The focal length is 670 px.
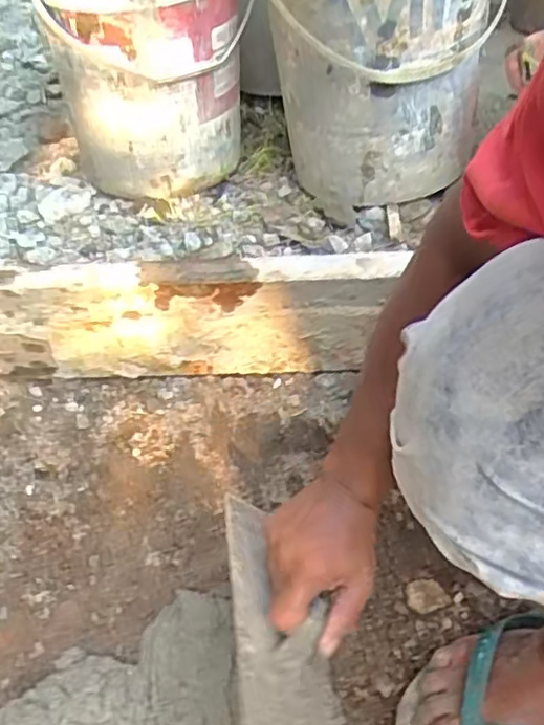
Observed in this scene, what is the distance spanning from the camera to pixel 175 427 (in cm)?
72.5

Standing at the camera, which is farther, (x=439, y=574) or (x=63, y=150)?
(x=63, y=150)

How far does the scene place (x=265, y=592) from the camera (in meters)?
0.567

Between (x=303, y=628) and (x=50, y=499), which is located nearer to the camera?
(x=303, y=628)

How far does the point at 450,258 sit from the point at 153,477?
1.310 feet

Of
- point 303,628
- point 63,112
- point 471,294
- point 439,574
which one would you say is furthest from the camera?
point 63,112

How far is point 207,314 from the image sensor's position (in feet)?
2.274

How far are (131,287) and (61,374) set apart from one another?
15.1cm

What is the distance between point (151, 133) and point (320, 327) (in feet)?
1.540

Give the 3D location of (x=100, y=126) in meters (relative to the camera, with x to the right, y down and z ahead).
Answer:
(-0.260, -0.355, 1.000)

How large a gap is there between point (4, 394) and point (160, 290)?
0.804 ft

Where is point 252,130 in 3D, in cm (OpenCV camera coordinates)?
(-3.9, -43.2, 125.7)

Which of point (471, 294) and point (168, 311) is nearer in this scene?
point (471, 294)

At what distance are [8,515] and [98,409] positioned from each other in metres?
0.152

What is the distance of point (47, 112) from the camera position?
1477mm

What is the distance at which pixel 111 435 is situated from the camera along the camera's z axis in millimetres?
729

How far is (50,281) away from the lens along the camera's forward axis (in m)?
0.683

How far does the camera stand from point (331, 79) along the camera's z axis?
35.17 inches

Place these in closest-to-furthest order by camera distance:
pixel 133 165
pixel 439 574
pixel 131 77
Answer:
1. pixel 439 574
2. pixel 131 77
3. pixel 133 165

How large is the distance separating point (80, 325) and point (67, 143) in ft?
2.564

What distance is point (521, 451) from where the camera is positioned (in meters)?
0.276

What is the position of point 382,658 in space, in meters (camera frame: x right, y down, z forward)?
(0.105, 0.285, 0.641)

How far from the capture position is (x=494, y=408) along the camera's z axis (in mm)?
276
